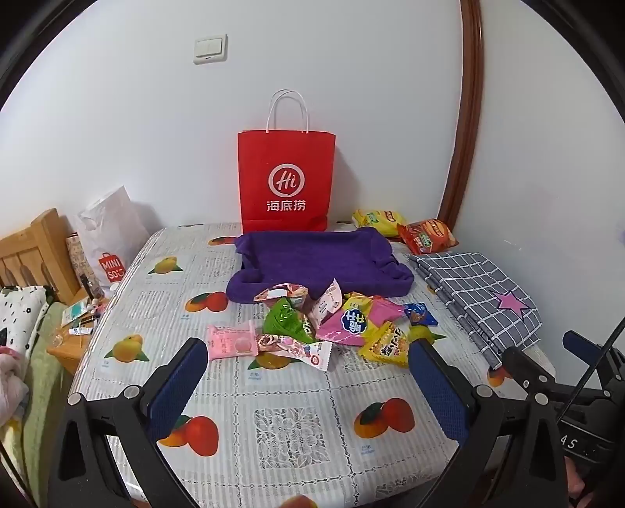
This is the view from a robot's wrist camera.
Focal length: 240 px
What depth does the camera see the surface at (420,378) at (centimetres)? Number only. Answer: 9
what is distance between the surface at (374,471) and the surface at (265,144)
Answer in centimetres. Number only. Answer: 61
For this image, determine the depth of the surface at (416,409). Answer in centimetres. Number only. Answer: 26
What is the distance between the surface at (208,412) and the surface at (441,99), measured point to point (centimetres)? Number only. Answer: 97
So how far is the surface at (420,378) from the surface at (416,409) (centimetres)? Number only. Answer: 23
